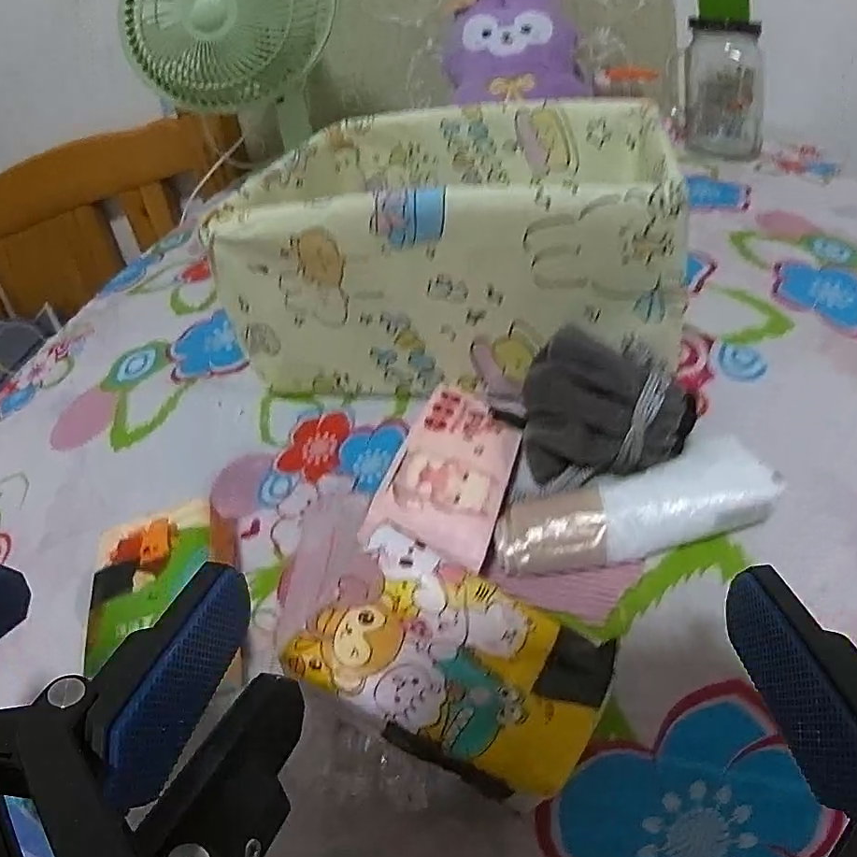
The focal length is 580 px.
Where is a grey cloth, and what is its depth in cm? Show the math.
Position in the image: (603, 411)
Edges: (526, 416), (674, 382)
Size in the image = √((674 − 526)² + (416 − 382)²) = 152 px
True size ≈ 5.3 cm
Distance from the camera = focal length × true size ÷ size in the image = 580 × 5.3 ÷ 152 = 20.2 cm
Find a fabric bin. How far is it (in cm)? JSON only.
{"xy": [410, 251], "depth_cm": 20.2}
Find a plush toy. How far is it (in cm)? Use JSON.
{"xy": [509, 49], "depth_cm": 47.9}
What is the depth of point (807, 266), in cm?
31.4
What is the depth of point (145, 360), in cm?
32.7
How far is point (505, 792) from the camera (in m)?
0.11
